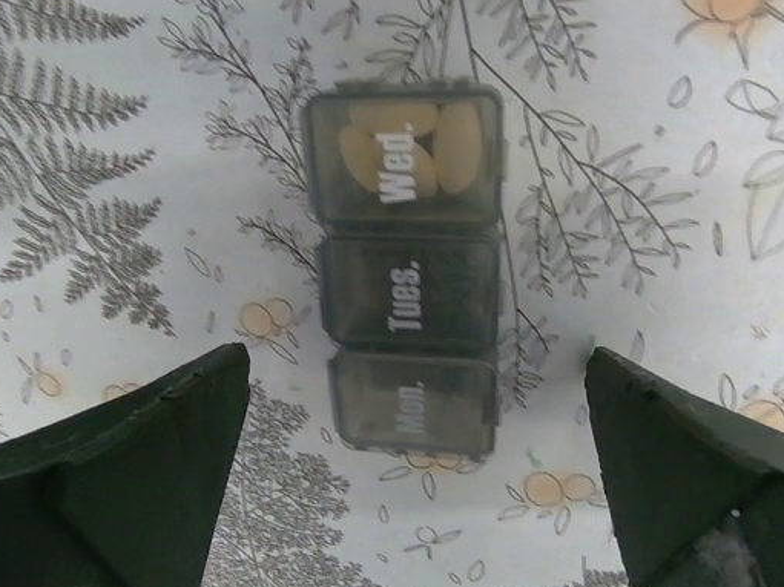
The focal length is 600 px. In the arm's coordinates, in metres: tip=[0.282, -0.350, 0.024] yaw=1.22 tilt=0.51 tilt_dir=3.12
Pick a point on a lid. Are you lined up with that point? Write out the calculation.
Lid: pixel (396, 402)
Spot straight below the gripper: (413, 361)
Offset right in the image ≈ -0.002 m
Offset up in the image ≈ -0.004 m
Image right, in the arm's axes = (cos(yaw), sin(yaw)) = (cos(1.22), sin(1.22)) = (0.344, 0.939)
Image up, in the arm's axes = (-sin(yaw), cos(yaw)) = (-0.939, 0.344)
Move = offset right × image right + offset up × image up = -0.002 × (0.344, 0.939) + (-0.004) × (-0.939, 0.344) = (0.003, -0.003) m
Goal = tip + move = (0.282, -0.350) + (0.003, -0.003) = (0.285, -0.353) m
Length of the move = √(0.003² + (-0.003)²) = 0.004 m
Lined up (within 0.02 m)? 0.004 < 0.02, so yes
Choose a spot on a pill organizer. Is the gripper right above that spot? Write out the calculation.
Pill organizer: pixel (404, 157)
Spot straight below the gripper: (413, 361)
Offset right in the image ≈ 0.000 m
Offset up in the image ≈ 0.053 m
Image right, in the arm's axes = (cos(yaw), sin(yaw)) = (cos(1.22), sin(1.22)) = (0.344, 0.939)
Image up, in the arm's axes = (-sin(yaw), cos(yaw)) = (-0.939, 0.344)
Move = offset right × image right + offset up × image up = 0.000 × (0.344, 0.939) + 0.053 × (-0.939, 0.344) = (-0.050, 0.018) m
Goal = tip + move = (0.282, -0.350) + (-0.050, 0.018) = (0.232, -0.332) m
Length of the move = √((-0.050)² + 0.018²) = 0.053 m
Lined up (within 0.02 m)? 0.053 ≥ 0.02, so no
